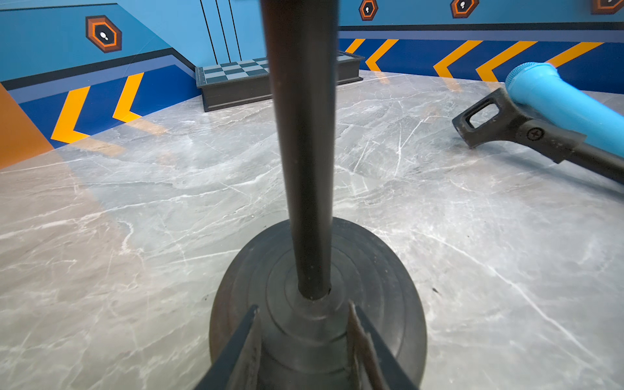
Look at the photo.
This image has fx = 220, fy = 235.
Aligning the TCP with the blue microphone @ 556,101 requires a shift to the right.
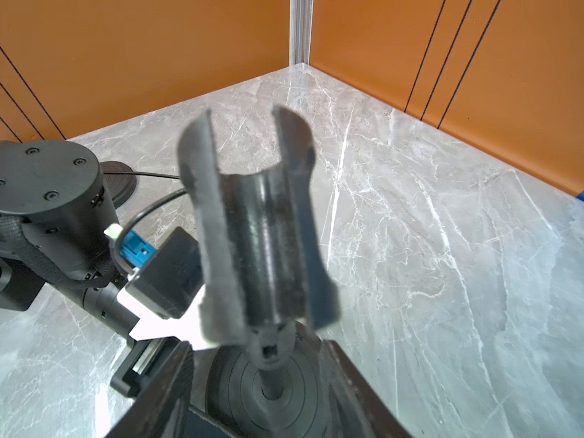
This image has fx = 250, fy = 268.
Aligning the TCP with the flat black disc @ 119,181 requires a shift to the left.
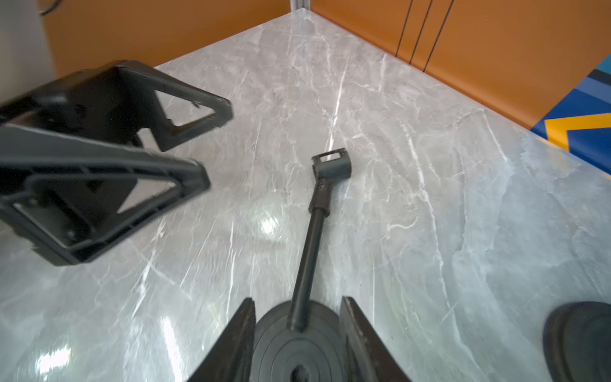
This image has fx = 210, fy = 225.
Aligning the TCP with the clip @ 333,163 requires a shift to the right.
